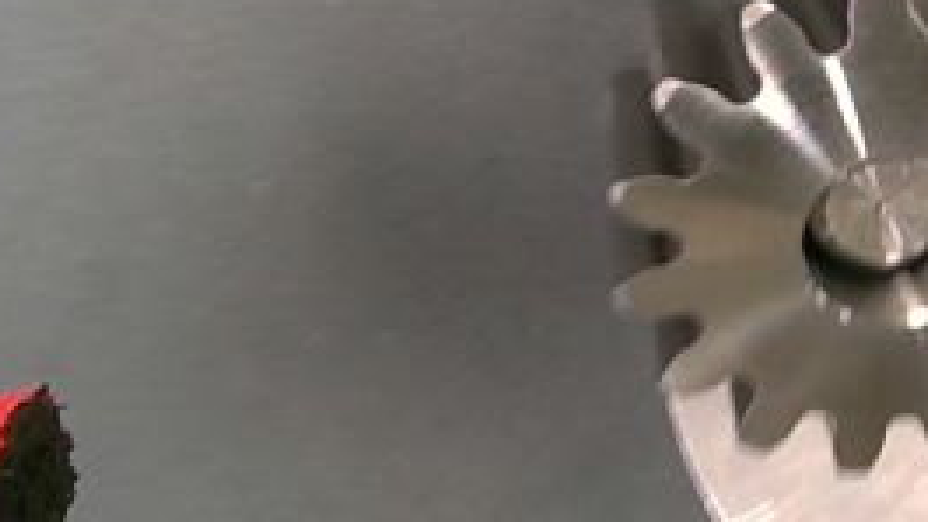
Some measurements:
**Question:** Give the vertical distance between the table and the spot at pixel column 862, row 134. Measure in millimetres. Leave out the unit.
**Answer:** 38

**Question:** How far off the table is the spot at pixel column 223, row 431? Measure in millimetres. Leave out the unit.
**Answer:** 0

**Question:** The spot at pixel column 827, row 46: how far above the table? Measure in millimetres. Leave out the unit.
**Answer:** 35

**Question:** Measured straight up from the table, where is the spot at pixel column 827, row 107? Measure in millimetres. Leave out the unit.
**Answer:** 38

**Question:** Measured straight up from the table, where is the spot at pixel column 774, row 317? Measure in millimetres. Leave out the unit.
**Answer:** 38

